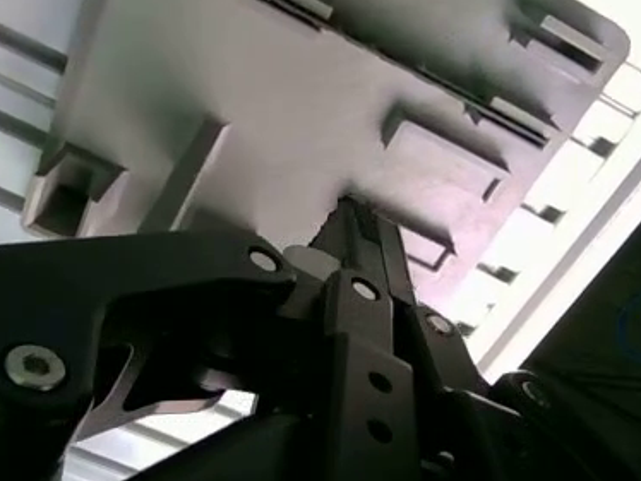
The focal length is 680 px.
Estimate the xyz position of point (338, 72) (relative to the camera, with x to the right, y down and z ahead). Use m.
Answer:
(0.008, -0.073, 0.304)

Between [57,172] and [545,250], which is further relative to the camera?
[545,250]

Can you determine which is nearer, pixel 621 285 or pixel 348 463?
pixel 348 463

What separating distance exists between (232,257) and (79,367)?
0.040m

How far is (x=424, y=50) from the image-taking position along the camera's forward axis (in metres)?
0.300

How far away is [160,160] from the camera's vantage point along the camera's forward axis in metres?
0.326

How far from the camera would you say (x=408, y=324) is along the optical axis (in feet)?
0.420

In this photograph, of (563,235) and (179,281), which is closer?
(179,281)

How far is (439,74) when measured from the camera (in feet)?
0.999

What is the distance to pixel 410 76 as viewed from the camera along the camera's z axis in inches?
11.99

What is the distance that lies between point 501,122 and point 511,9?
4.8cm

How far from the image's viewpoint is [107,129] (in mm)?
320

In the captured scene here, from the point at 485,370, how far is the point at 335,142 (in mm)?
164

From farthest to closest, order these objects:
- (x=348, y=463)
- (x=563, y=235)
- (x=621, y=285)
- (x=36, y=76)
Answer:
(x=621, y=285) → (x=563, y=235) → (x=36, y=76) → (x=348, y=463)

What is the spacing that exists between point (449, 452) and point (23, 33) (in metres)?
0.287

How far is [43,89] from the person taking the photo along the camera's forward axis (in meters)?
0.320

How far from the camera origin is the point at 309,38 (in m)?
0.298

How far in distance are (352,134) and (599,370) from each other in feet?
4.052

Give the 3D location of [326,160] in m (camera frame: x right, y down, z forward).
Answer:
(0.003, -0.037, 0.323)

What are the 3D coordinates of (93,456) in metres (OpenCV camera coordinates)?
(-0.148, 0.141, 0.431)

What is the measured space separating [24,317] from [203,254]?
35 mm

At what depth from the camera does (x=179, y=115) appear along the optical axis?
316 millimetres

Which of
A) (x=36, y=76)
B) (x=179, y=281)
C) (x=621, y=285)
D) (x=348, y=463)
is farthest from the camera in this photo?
(x=621, y=285)
